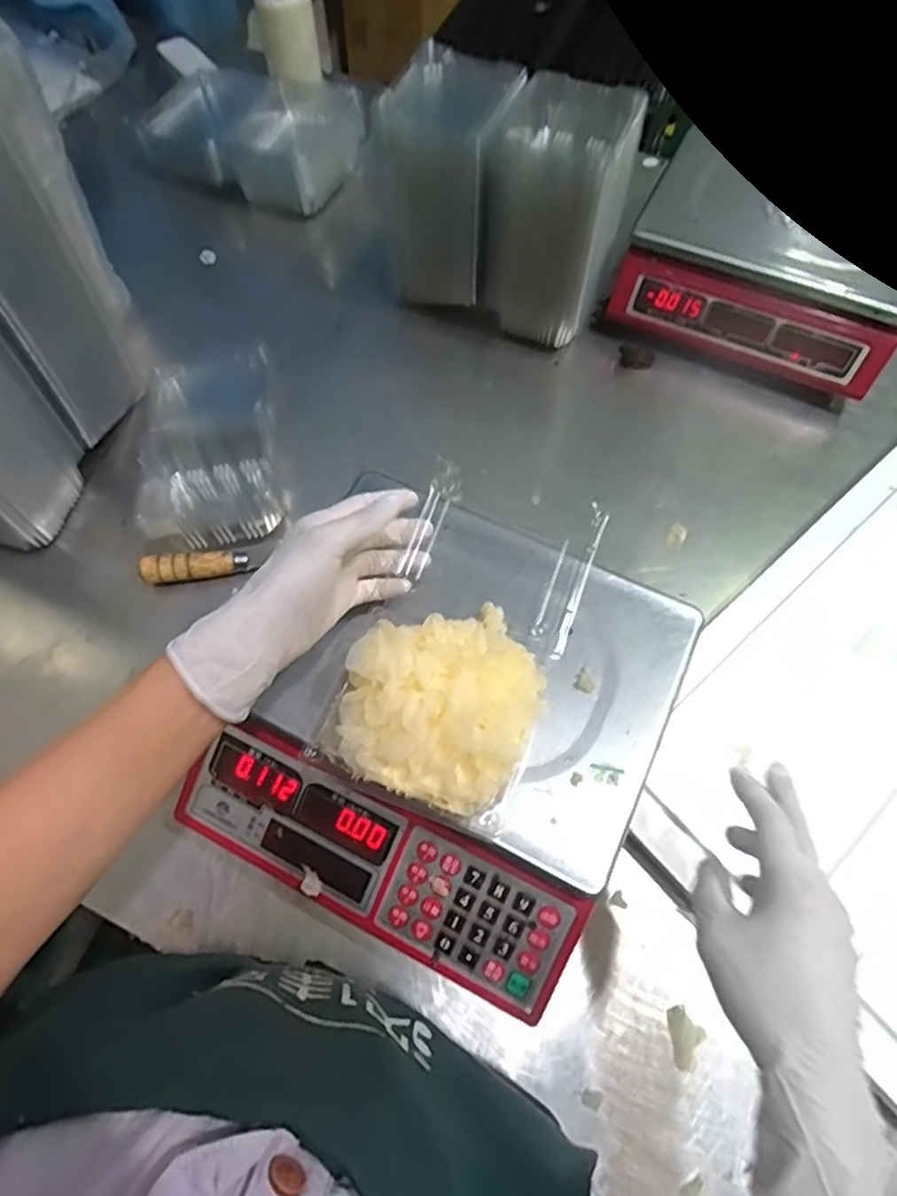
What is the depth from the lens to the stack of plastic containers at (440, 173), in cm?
69.5
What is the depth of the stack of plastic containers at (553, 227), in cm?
67.8
